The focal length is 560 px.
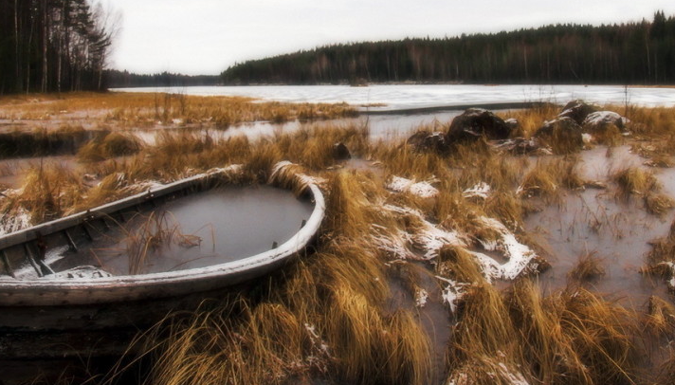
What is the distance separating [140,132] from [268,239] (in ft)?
35.9

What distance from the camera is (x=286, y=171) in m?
8.66

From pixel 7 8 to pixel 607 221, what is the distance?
128ft

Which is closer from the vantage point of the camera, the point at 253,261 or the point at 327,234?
the point at 253,261

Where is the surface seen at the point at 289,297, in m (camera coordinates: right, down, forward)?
(-0.37, 0.77, 4.34)

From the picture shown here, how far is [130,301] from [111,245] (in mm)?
2469

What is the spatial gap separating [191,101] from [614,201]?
28.7 meters

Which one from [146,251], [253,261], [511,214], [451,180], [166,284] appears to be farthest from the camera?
[451,180]

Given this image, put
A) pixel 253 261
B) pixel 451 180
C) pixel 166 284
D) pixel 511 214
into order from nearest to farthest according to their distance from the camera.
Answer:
pixel 166 284 → pixel 253 261 → pixel 511 214 → pixel 451 180

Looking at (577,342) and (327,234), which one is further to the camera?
(327,234)

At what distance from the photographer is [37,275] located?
14.4ft

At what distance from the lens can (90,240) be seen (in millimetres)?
5279

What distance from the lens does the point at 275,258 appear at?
14.0 feet

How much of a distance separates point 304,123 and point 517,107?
1175 centimetres

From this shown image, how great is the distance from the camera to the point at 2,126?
54.4ft

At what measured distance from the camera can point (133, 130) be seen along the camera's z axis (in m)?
15.8

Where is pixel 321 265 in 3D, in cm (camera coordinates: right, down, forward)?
(-14, 59, 490)

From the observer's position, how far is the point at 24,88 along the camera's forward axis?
35766 mm

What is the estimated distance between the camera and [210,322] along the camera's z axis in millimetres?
3691

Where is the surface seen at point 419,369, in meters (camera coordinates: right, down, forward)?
(0.50, 1.06, 3.59)

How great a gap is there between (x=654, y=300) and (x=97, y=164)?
940 centimetres

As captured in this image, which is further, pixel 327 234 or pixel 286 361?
pixel 327 234

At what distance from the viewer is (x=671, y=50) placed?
66.9m
